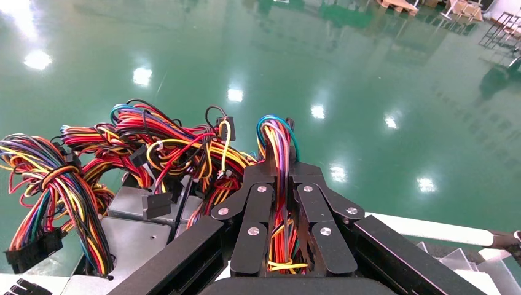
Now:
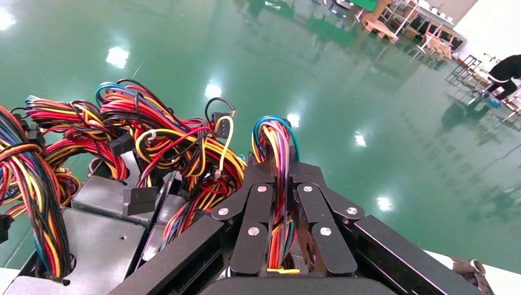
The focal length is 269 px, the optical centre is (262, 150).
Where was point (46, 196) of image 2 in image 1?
[86, 208]
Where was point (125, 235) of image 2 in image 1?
[154, 235]
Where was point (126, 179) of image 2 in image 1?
[151, 186]
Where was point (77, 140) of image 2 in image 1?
[106, 157]
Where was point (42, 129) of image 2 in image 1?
[76, 152]
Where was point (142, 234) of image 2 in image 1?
[169, 232]
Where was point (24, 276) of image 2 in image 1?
[77, 275]
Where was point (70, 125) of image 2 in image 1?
[97, 146]
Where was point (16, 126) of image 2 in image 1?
[56, 152]
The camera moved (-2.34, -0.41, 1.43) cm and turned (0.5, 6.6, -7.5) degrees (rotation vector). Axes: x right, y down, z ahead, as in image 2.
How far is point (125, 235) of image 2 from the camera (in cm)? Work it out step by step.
In image 1: (154, 235)
Lens distortion: small
Corrected for the turn = (154, 235) rotated by (-0.5, -6.6, 7.5) degrees = (105, 225)
Shift in x = 105 - 125 = -20 px
Pixels from centre = 105 - 262 = -157 px
Depth = (focal length × move right - pixels from centre × move ahead) / shift = (269 × (-2.34) - (-157) × 1.43) / (-20) = (-629.46 - (-224.51)) / (-20) = -404.95 / (-20) = 20.2 cm
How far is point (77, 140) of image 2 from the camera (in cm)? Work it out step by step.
In image 1: (106, 157)
Lens distortion: small
Corrected for the turn = (106, 157) rotated by (-0.5, -6.6, 7.5) degrees = (62, 136)
Shift in x = 62 - 77 = -15 px
Pixels from centre = 62 - 262 = -200 px
Depth = (focal length × move right - pixels from centre × move ahead) / shift = (269 × (-2.34) - (-200) × 1.43) / (-15) = (-629.46 - (-286)) / (-15) = -343.46 / (-15) = 22.9 cm
